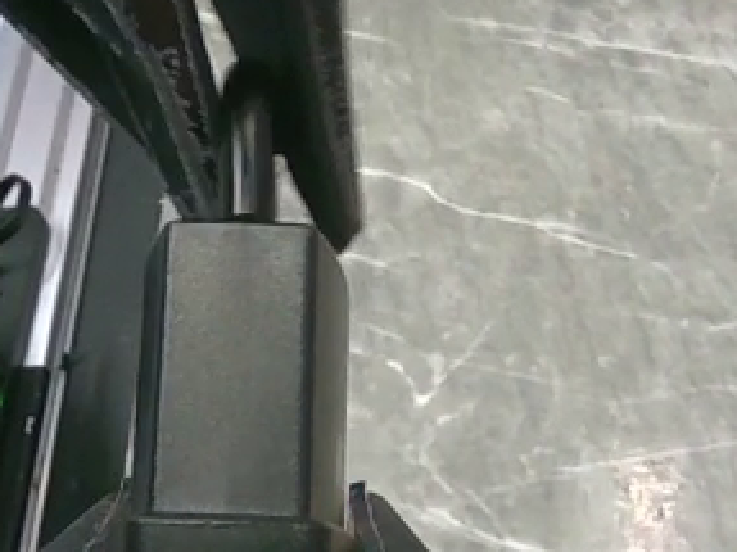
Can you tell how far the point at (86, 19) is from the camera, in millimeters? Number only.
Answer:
169
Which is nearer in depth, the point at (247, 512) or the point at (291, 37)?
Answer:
point at (247, 512)
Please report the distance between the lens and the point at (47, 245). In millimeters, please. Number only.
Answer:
461
